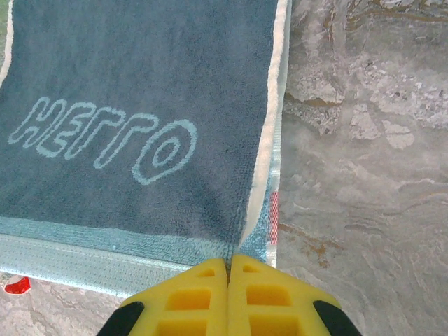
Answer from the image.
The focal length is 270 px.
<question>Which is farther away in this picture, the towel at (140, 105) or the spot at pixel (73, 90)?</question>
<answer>the spot at pixel (73, 90)</answer>
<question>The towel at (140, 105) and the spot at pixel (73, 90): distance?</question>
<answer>It comes to 0.070 metres.</answer>
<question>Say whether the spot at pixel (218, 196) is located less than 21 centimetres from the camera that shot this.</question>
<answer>yes</answer>
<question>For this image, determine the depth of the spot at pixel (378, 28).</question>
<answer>0.149 metres.</answer>
